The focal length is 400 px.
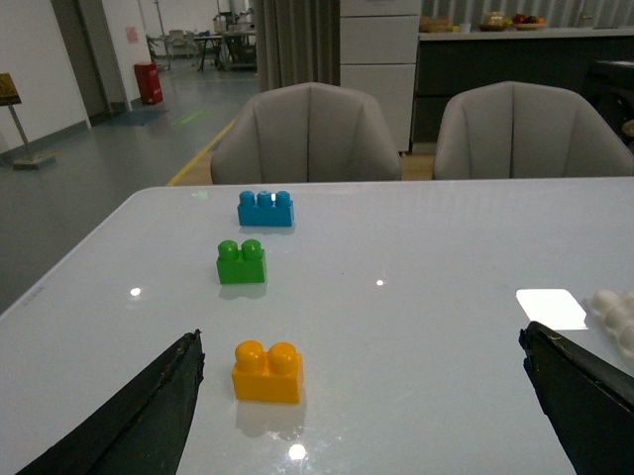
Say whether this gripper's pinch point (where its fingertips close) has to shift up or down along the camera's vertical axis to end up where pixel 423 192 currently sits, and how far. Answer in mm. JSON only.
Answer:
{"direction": "up", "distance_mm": 130}

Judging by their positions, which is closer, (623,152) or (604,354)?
(604,354)

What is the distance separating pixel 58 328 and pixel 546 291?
24.99 inches

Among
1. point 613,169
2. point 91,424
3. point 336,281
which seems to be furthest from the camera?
point 613,169

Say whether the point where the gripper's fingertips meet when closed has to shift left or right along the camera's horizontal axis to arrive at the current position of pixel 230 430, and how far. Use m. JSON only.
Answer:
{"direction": "left", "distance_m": 0.088}

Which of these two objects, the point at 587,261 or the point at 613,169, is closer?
the point at 587,261

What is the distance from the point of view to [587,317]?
1.547 ft

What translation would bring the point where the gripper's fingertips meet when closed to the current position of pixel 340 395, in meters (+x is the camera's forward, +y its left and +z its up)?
(0.290, -0.014, -0.130)

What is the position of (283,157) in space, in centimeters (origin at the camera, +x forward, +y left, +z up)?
(105.0, 8.8, 22.7)

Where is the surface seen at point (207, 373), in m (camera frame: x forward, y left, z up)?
(0.419, 0.116, -0.138)

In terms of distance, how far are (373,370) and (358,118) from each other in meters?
0.727

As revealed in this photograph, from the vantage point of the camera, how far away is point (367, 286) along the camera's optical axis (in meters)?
0.551

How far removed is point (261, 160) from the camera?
105.6 centimetres

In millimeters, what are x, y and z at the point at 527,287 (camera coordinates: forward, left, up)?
(533, -286, -60)

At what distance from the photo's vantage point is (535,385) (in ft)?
0.309

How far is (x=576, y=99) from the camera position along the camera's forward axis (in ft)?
3.298

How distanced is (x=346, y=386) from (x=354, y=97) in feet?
2.562

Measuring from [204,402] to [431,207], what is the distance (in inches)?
22.03

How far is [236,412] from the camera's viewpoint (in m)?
0.377

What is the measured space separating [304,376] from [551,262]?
41.8 centimetres

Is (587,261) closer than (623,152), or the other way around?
(587,261)

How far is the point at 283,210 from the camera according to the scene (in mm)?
695

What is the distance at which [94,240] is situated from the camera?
694 millimetres

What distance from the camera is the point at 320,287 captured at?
0.552 m

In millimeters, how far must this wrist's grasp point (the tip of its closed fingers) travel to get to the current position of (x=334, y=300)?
429

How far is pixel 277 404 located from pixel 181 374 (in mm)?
324

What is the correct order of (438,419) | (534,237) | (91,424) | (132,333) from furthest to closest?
(534,237), (132,333), (438,419), (91,424)
